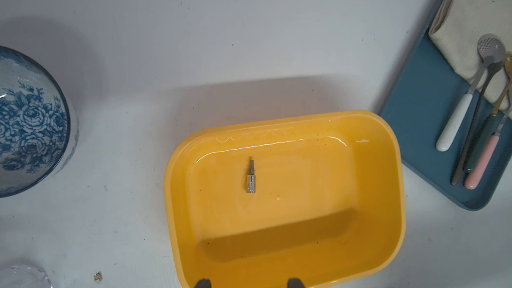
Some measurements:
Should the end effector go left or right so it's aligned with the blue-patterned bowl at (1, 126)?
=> left
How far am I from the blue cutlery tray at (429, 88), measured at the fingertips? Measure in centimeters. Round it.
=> Roughly 39 centimeters.
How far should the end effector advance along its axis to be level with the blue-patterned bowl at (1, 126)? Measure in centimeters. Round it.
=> Around 14 centimeters forward.
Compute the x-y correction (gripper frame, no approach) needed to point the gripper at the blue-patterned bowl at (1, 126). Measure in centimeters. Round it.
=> You'd move 23 centimeters left and 2 centimeters up.
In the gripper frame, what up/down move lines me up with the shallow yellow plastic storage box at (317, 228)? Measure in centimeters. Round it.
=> Move 11 centimeters down.
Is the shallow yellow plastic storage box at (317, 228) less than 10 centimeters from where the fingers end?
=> No.
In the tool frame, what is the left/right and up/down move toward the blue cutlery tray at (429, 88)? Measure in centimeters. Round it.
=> Move the gripper 30 centimeters right and 4 centimeters up.
